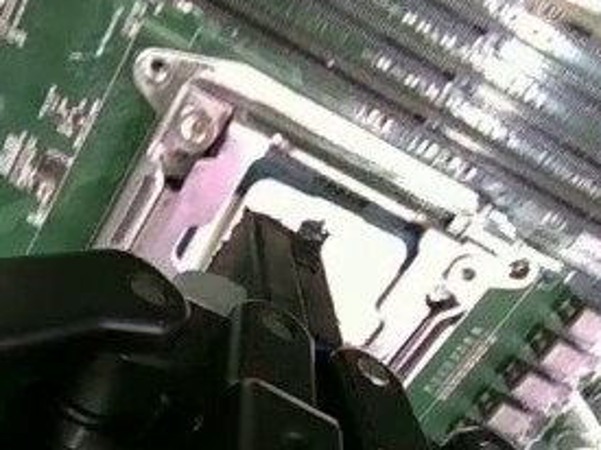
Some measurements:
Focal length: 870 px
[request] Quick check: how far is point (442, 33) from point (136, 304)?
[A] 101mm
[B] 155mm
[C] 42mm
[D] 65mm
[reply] A
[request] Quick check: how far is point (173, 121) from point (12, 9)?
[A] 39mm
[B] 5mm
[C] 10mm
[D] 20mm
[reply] A
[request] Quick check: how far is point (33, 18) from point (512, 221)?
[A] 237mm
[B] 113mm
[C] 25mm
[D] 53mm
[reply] B
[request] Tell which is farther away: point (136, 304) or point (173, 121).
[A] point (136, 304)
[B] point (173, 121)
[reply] B
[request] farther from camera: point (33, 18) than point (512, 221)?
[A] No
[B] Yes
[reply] A
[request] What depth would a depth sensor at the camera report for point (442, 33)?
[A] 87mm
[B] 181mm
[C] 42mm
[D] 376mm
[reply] B
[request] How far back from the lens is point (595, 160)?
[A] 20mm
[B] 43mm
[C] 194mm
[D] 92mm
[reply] C
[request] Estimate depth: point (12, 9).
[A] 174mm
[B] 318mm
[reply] A
